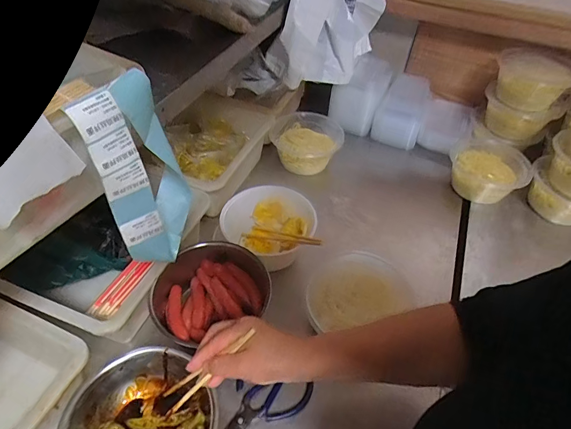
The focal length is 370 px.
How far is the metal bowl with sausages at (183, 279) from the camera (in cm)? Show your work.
Edge pixels: (151, 317), (262, 262)
Actual size ≈ 19.7 cm
Size in the image = sqrt((262 - 151)^2 + (317 - 262)^2) = 124 px
Depth = focal length * actual size / size in the image = 370 * 19.7 / 124 = 58.8 cm
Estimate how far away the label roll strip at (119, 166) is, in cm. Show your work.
Edge pixels: (98, 89), (175, 259)
Actual size ≈ 19.1 cm
Size in the image = sqrt((175 - 98)^2 + (259 - 89)^2) = 187 px
Depth = focal length * actual size / size in the image = 370 * 19.1 / 187 = 37.8 cm
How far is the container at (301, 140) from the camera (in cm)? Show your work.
Edge pixels: (268, 137), (344, 137)
Actual size ≈ 17.9 cm
Size in the image = 344 - 268 = 76 px
Depth = focal length * actual size / size in the image = 370 * 17.9 / 76 = 87.1 cm
